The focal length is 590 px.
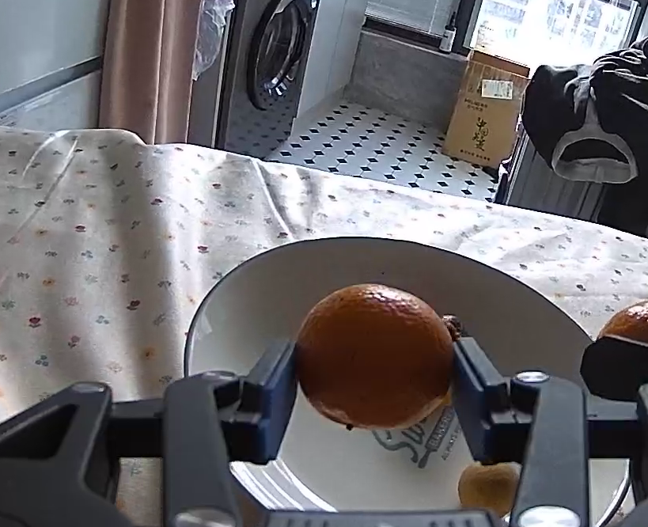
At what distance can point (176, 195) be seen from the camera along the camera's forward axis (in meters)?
0.390

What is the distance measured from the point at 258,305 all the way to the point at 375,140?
225.0cm

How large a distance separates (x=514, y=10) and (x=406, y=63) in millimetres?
588

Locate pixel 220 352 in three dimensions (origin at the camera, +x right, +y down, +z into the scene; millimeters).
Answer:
(-46, 39, 254)

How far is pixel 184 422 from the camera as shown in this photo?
0.284 ft

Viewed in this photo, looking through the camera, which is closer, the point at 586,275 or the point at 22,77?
the point at 586,275

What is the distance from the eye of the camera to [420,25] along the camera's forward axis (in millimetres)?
2665

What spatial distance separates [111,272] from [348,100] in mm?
2607

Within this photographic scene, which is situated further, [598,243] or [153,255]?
[598,243]

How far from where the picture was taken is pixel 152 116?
1203 mm

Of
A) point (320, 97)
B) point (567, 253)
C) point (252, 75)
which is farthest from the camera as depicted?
point (320, 97)

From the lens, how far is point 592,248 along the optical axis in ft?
1.513

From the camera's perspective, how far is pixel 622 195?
3.612 ft

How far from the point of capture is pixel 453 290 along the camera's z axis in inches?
12.86

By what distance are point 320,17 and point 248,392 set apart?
2.205 metres

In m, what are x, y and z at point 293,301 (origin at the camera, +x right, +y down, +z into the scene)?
(-0.015, 0.019, 0.301)

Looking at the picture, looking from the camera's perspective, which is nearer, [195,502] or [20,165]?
[195,502]

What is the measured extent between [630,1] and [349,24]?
1.306 metres

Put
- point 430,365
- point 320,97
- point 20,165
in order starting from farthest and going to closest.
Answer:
point 320,97, point 20,165, point 430,365

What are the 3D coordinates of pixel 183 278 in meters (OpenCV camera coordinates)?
(-0.078, 0.009, 0.322)

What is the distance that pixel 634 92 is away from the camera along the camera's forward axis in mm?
1029

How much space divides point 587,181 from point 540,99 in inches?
7.85

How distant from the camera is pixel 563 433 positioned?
0.259 feet
